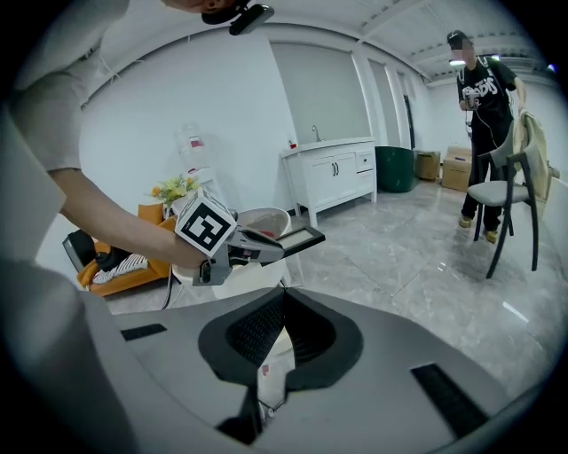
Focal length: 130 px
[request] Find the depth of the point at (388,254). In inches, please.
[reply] 30.8 inches
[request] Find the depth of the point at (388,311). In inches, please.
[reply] 18.8 inches
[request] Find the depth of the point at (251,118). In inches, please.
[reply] 48.5 inches
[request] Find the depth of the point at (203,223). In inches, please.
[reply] 6.6 inches
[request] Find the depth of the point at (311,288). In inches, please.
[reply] 28.6 inches
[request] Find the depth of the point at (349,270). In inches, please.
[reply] 30.7 inches
